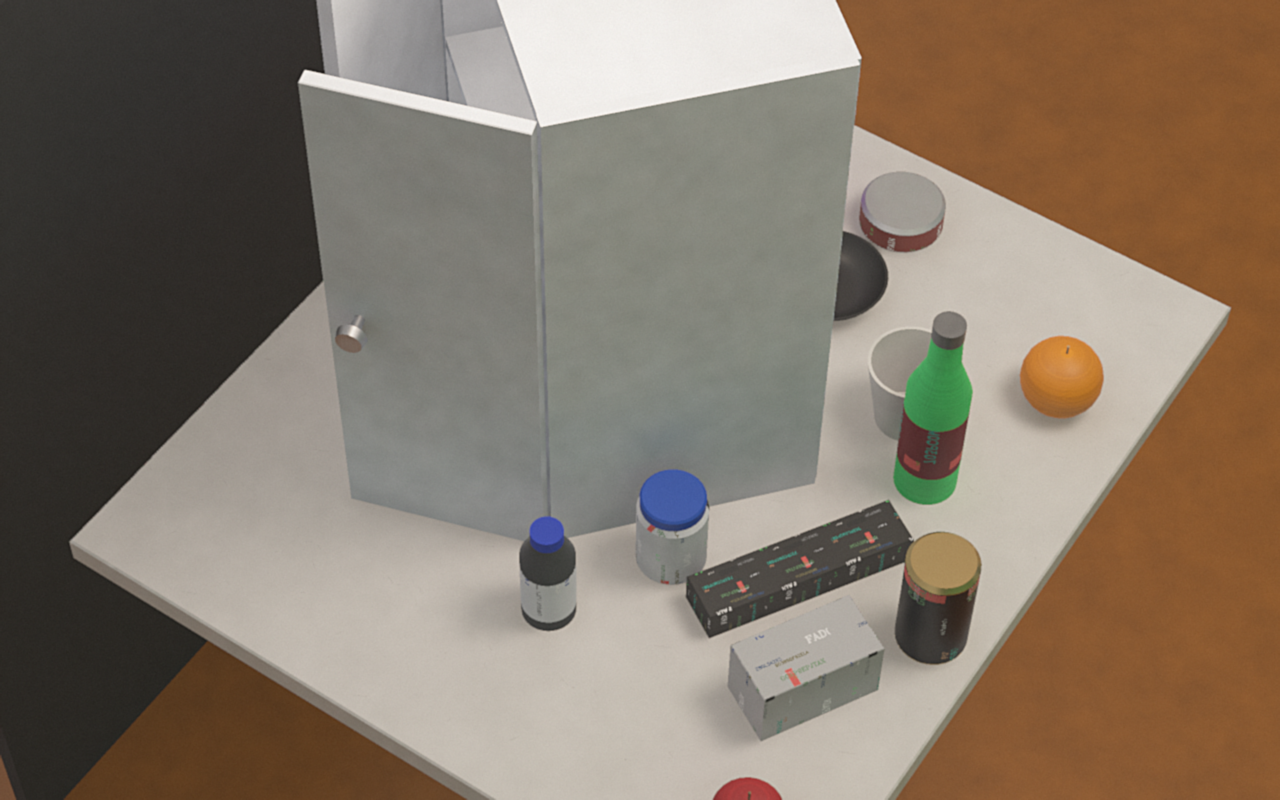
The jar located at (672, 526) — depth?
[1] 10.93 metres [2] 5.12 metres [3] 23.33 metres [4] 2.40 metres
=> [4] 2.40 metres
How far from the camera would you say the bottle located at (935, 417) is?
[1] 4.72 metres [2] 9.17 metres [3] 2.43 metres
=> [3] 2.43 metres
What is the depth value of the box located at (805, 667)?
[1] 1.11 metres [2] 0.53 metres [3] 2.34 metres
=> [3] 2.34 metres
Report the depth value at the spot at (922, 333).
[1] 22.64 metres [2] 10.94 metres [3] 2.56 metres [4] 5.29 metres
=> [3] 2.56 metres
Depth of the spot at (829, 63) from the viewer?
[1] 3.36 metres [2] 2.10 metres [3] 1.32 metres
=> [2] 2.10 metres
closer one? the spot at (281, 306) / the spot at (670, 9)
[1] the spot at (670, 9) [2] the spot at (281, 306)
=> [1] the spot at (670, 9)
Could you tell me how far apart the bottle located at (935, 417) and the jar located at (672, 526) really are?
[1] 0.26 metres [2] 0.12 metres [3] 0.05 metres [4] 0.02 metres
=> [1] 0.26 metres
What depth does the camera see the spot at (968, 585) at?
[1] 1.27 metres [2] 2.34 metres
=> [2] 2.34 metres
